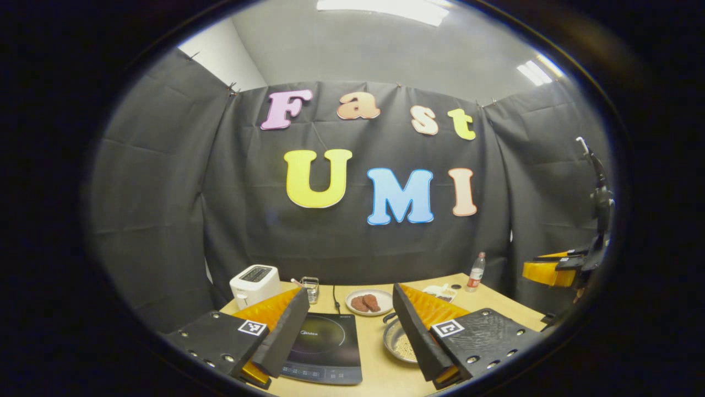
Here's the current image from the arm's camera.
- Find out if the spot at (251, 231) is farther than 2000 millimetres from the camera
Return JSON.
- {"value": false}
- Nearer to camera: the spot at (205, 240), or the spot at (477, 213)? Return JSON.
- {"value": "spot at (205, 240)"}
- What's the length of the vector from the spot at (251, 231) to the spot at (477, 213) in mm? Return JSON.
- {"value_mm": 1395}
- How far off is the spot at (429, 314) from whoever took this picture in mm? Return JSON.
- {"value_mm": 88}
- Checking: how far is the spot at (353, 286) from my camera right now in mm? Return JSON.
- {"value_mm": 836}
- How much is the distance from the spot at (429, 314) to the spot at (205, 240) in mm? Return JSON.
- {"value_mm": 1213}
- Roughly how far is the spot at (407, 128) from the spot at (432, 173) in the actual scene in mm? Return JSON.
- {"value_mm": 344}
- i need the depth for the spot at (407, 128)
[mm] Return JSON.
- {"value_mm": 937}
